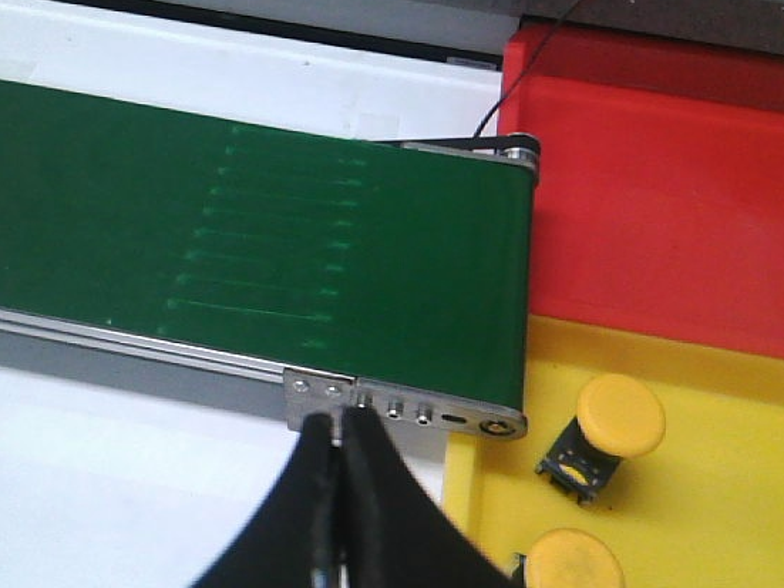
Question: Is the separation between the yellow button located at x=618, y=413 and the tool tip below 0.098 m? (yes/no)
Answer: no

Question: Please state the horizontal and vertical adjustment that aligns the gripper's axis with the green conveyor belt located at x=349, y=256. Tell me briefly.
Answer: Shift 0.003 m to the right and 0.047 m down.

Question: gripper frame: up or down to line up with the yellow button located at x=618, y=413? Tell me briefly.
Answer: You'd move down.

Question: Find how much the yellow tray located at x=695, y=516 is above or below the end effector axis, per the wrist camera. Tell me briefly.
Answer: 0.170 m down in the wrist view.

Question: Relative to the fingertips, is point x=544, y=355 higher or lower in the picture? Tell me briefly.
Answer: Point x=544, y=355 is higher in the picture.

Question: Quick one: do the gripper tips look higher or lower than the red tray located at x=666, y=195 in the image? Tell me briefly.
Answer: The gripper tips are lower in the image.

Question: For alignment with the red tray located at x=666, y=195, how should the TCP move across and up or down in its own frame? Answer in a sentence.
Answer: It's 0.221 m to the right and 0.047 m down in the gripper's frame.

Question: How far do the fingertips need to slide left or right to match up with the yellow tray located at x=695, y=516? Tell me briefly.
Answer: I'd say 0.179 m to the right.

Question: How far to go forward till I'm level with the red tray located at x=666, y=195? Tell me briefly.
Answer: The red tray located at x=666, y=195 is 0.373 m ahead.

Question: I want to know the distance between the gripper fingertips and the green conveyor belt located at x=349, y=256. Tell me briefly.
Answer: That's about 0.248 m.

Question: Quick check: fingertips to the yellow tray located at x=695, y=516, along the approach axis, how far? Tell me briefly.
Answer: It's 0.197 m.

